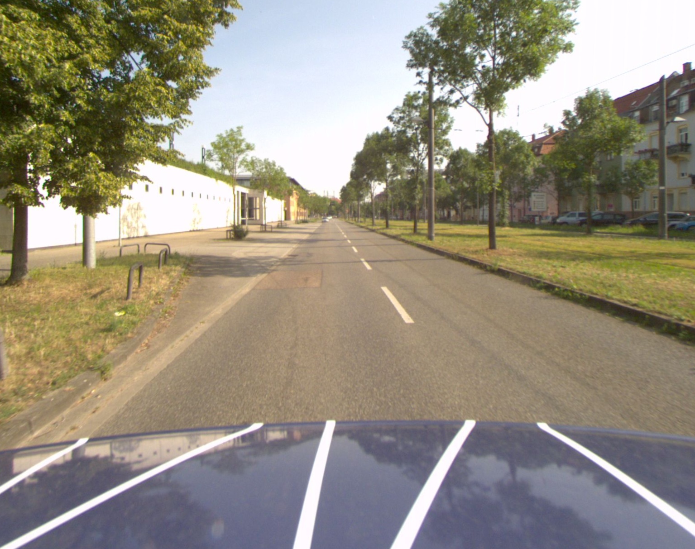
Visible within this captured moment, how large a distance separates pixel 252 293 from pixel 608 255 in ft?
38.1

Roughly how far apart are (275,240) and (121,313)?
68.0 feet

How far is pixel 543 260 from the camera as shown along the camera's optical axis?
12156 millimetres

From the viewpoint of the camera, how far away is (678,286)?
7998 millimetres

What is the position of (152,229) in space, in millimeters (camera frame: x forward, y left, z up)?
(28823, 13993, 3240)

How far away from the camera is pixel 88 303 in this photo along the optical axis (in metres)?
7.31

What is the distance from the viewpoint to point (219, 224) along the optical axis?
46211 mm

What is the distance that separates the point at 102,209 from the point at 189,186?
31.4 meters

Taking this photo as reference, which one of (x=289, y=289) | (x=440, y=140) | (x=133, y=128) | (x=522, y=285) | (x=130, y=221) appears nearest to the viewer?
(x=133, y=128)

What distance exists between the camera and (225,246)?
21.8 meters

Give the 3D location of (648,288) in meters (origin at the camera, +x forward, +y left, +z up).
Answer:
(7.80, -5.42, -0.20)

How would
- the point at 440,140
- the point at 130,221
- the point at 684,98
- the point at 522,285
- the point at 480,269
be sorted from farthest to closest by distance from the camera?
1. the point at 684,98
2. the point at 130,221
3. the point at 440,140
4. the point at 480,269
5. the point at 522,285

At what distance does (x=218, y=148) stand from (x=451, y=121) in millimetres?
14162

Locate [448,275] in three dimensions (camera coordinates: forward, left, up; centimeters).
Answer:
(1069, -255, 2)

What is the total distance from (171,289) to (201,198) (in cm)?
3321

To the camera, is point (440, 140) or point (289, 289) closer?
point (289, 289)

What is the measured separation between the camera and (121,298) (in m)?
7.64

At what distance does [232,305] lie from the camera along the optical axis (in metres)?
8.11

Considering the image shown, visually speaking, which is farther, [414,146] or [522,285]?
[414,146]

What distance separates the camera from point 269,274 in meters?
12.2

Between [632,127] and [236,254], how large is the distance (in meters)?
22.9

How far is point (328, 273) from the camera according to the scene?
1206 centimetres

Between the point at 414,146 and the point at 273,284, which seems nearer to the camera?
the point at 273,284
